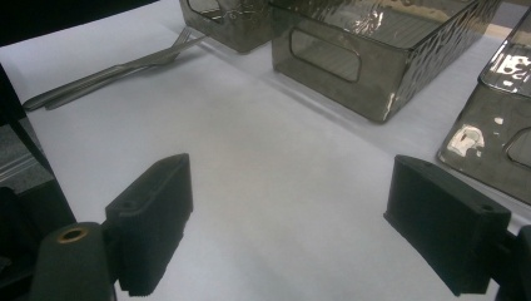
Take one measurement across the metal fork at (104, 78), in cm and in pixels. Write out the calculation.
Real size: about 18.0 cm
Edge pixels: (45, 105), (186, 41)
Size in the image = sqrt((186 - 45)^2 + (105 - 41)^2) = 155 px
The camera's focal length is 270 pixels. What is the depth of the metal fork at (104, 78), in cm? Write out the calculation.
Depth = focal length * real size / size in the image = 270 * 18.0 / 155 = 31.4 cm
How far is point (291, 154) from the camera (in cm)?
23.8
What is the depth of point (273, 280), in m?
0.170
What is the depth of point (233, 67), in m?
0.340
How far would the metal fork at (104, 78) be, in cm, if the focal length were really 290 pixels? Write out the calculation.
Depth = focal length * real size / size in the image = 290 * 18.0 / 155 = 33.7 cm
